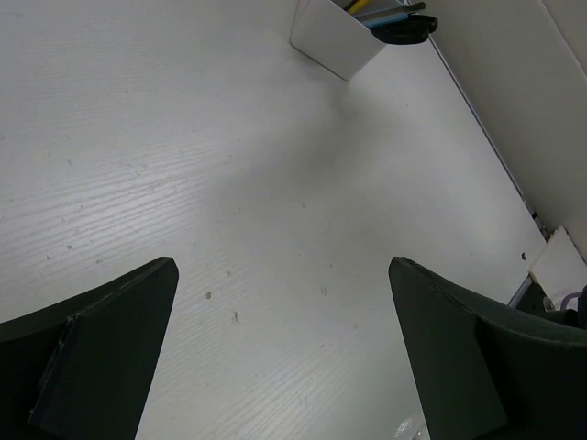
Input: Could you work out the distance between the surface at (295, 162) and the surface at (342, 92) (millimeters)? No need to be exact.
Output: 141mm.
Input: Which is the closer of the two, the surface at (496, 208) or the surface at (295, 162)?
Output: The surface at (295, 162).
Input: Where along the depth axis is the surface at (41, 423), counting from the camera (millimeters)? No need to be exact.
Output: 74mm.
Input: Pick the nearer of the surface at (342, 92) and the surface at (73, 181).
Output: The surface at (73, 181).
Input: Find the distance between the surface at (230, 331) and the camera. Answer in millimeters. No need to be exact.
Output: 270mm.
Input: From the camera, how far is the surface at (348, 110) (millimeters)? No need to be exact.
Output: 436mm.
Input: Next, the distance between the surface at (496, 208) and the surface at (348, 110). Answer in millimeters. No need to be exact.
Output: 297mm.
